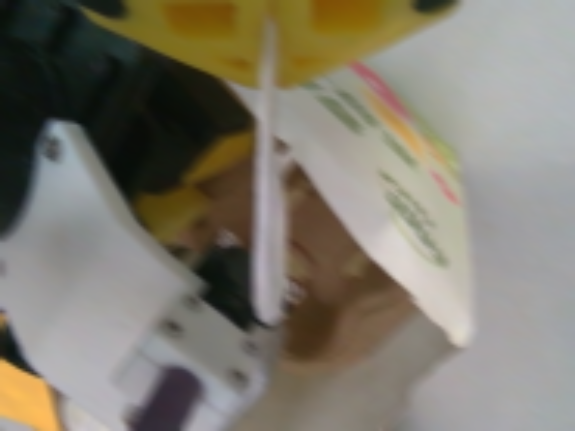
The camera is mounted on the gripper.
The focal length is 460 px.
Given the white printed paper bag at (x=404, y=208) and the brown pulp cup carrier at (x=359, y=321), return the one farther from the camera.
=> the brown pulp cup carrier
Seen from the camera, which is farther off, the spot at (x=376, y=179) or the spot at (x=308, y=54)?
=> the spot at (x=376, y=179)
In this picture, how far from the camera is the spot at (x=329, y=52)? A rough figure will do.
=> That's 78 millimetres.
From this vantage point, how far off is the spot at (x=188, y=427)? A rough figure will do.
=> The depth is 102 millimetres.
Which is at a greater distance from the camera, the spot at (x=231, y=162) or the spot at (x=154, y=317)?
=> The spot at (x=231, y=162) is more distant.
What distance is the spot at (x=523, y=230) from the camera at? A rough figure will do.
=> The depth is 359 millimetres.
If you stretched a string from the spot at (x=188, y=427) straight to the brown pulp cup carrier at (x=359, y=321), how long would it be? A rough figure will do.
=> About 108 millimetres.
